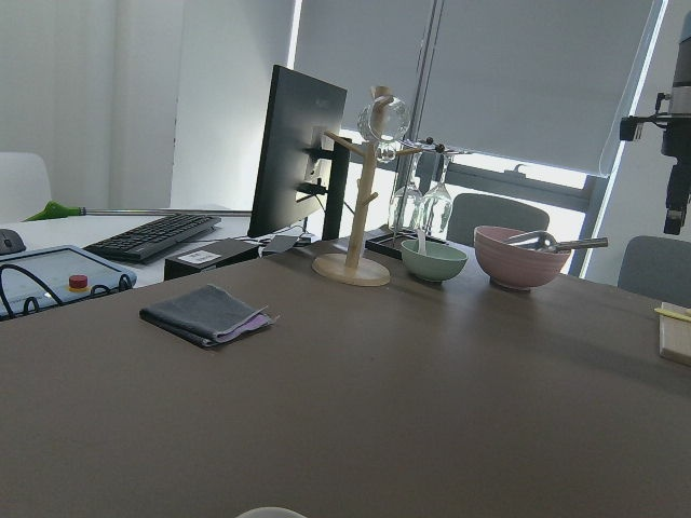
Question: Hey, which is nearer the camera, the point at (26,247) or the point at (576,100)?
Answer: The point at (26,247).

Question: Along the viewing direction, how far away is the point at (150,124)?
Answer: 7.5 ft.

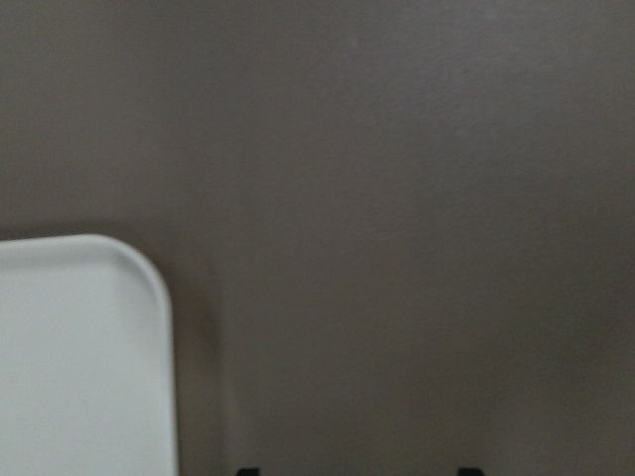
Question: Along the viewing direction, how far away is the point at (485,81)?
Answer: 0.6 ft.

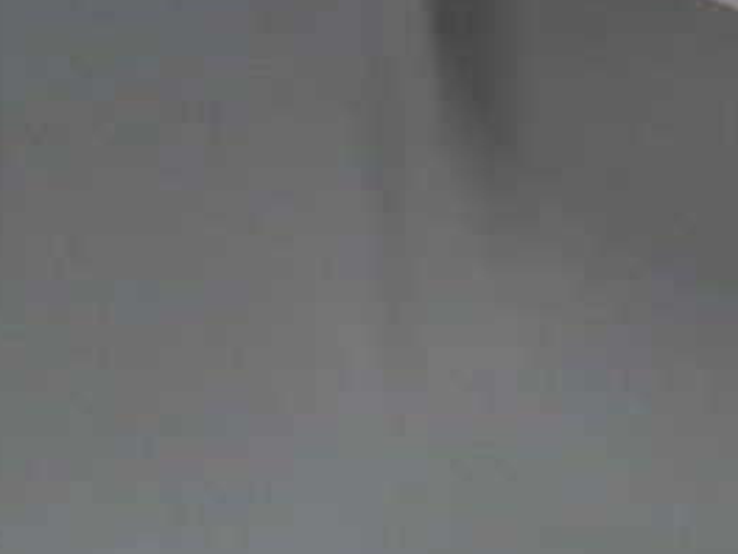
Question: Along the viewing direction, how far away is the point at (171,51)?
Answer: 1.1 ft.

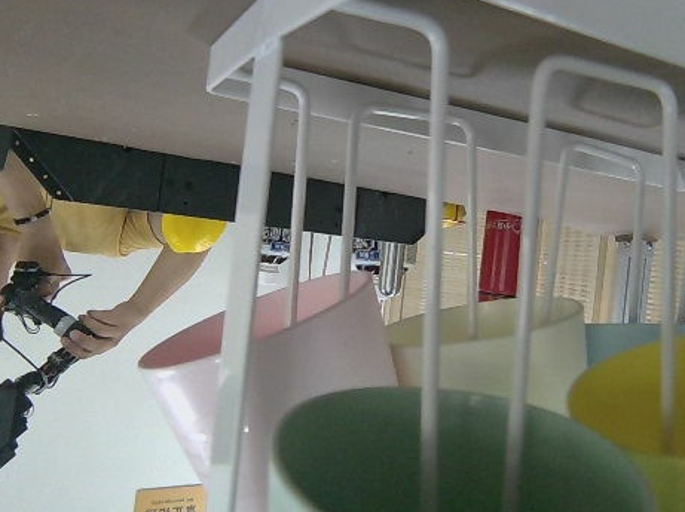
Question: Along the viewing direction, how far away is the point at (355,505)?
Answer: 0.5 ft.

